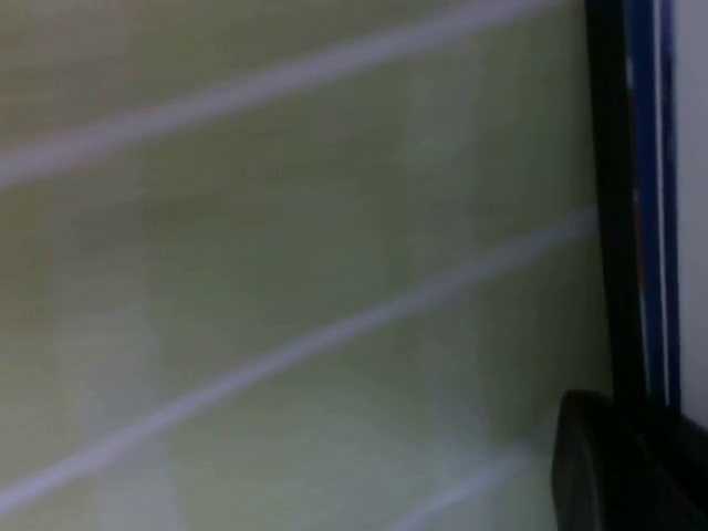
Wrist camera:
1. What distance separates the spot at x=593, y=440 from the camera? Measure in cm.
9.4cm
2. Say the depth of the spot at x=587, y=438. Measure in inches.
3.8in
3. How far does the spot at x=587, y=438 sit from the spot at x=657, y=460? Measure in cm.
1.1cm
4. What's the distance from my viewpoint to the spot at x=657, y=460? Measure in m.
0.087m
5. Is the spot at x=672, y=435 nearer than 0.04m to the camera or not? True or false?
False
